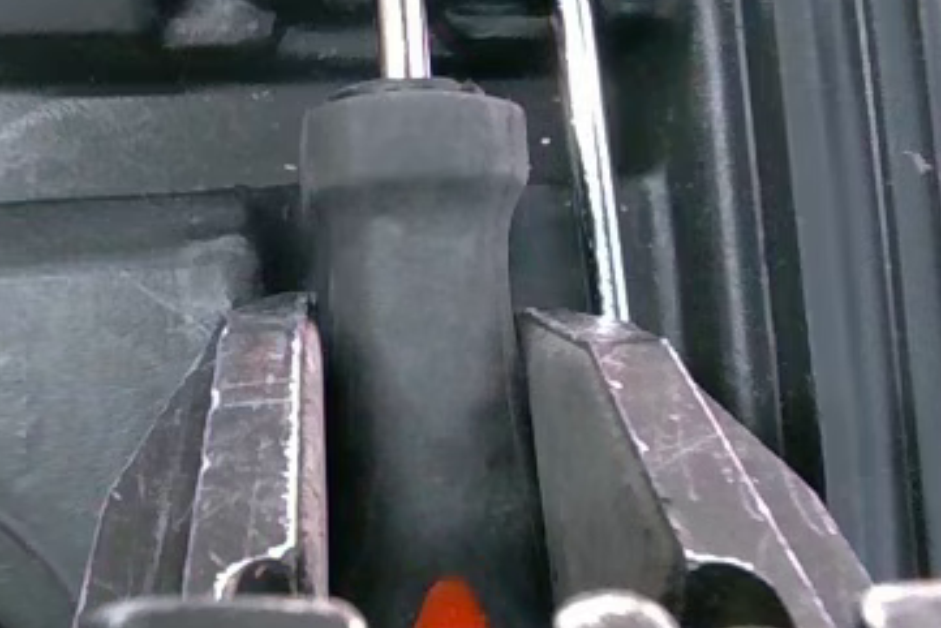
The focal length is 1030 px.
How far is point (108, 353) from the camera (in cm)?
10.4
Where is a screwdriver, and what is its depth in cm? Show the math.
Position in the image: (418, 246)
Edge pixels: (302, 180), (529, 169)
Span in pixels = √((529 − 302)² + (180 − 169)²) = 227 px
True span ≈ 2.0 cm
Depth = focal length × true span / span in pixels = 1030 × 2.0 / 227 = 9.1 cm
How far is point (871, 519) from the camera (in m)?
0.111
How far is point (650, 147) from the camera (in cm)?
12.8
